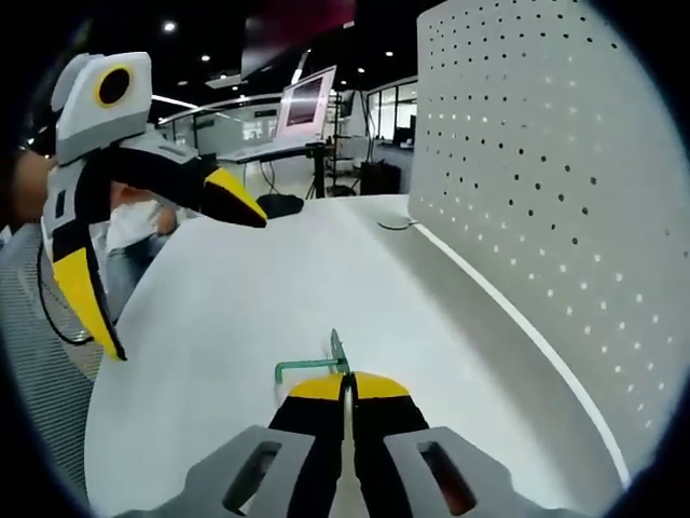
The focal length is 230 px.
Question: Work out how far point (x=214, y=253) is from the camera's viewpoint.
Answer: 0.279 m

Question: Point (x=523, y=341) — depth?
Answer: 0.157 m

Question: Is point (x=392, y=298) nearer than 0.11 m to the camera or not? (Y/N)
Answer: N

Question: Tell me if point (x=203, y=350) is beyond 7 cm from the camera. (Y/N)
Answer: Y

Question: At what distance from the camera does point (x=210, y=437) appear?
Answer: 0.093 m

